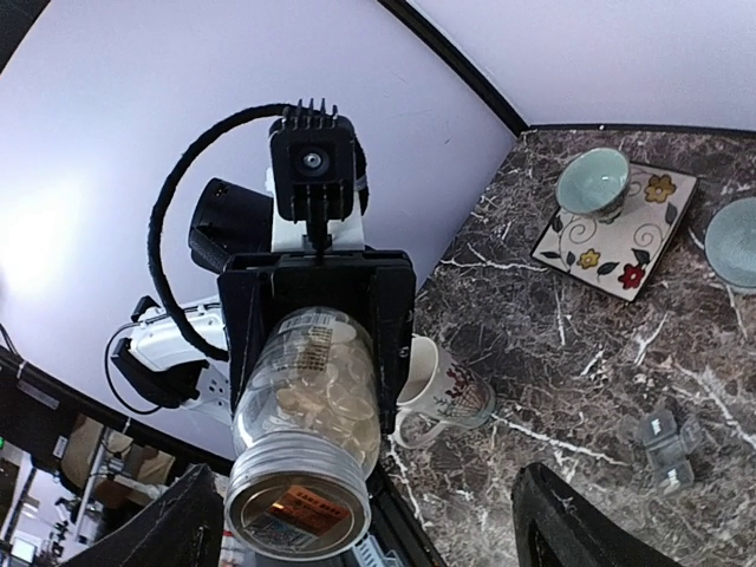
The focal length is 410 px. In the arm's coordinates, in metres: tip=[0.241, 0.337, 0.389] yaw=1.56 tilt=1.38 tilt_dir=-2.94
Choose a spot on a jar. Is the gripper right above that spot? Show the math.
Jar: at (305, 419)
Going straight down, the gripper lands at: (368, 489)
Offset right in the image: about -0.012 m
Offset up in the image: about 0.021 m
Image right, in the arm's axes = (cos(yaw), sin(yaw)) = (cos(1.56), sin(1.56)) = (0.011, 1.000)
Image up, in the arm's axes = (-sin(yaw), cos(yaw)) = (-1.000, 0.011)
Move = offset right * image right + offset up * image up = -0.012 * (0.011, 1.000) + 0.021 * (-1.000, 0.011) = (-0.021, -0.012) m
Target = tip + move = (0.241, 0.337) + (-0.021, -0.012) = (0.220, 0.325) m
Distance to move = sqrt((-0.021)^2 + (-0.012)^2) = 0.024 m
Lined up (within 0.02 m)? 0.024 >= 0.02, so no
